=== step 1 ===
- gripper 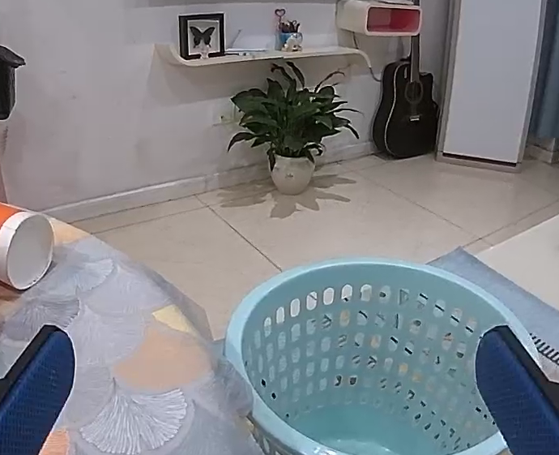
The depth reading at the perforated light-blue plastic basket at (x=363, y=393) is 0.6 meters.
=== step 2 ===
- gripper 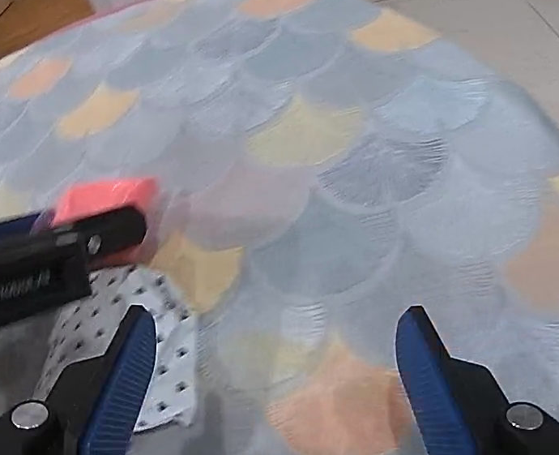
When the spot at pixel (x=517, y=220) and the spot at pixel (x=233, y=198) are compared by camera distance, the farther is the spot at pixel (x=233, y=198).
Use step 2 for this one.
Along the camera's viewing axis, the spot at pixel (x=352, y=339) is 0.2 meters out.
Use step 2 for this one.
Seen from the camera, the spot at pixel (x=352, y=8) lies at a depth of 0.3 meters.
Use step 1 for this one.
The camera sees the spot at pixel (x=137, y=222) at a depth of 1.9 meters.
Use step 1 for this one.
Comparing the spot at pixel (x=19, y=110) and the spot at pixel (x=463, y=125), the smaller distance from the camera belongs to the spot at pixel (x=19, y=110).
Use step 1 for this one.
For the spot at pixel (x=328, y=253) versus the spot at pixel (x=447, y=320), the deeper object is the spot at pixel (x=328, y=253).
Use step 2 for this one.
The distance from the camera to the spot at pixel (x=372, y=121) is 0.2 meters.
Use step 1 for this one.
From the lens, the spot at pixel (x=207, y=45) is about 1.8 meters away.
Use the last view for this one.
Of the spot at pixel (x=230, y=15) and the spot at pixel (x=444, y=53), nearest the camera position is the spot at pixel (x=444, y=53).
